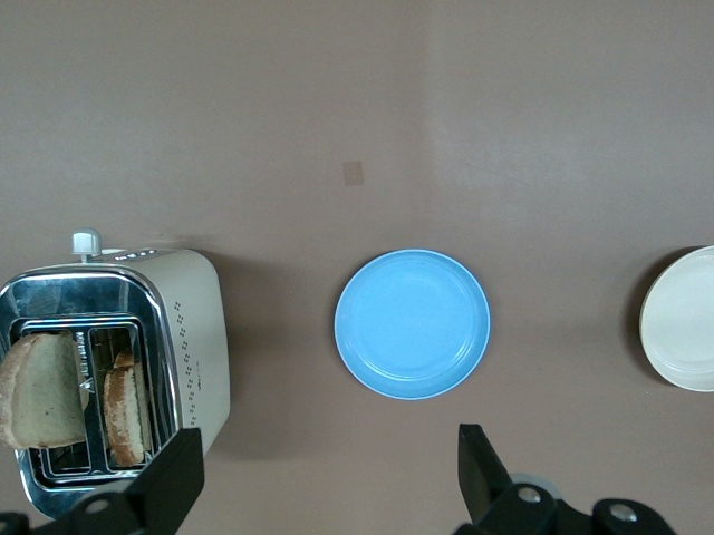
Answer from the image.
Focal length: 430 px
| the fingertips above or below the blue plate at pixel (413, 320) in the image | below |
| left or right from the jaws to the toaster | left |
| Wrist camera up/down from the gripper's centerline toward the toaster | up |
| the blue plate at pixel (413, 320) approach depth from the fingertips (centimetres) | 40.0 |
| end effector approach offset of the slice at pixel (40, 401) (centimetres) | 19.9 |
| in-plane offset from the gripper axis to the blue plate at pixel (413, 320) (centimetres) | 7.8 to the right, 3.6 down |
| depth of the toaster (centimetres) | 37.8 |
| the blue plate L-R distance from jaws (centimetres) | 7.8 to the right |
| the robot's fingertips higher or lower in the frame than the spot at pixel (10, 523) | higher |
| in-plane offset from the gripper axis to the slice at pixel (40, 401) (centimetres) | 26.6 to the left, 6.7 down |
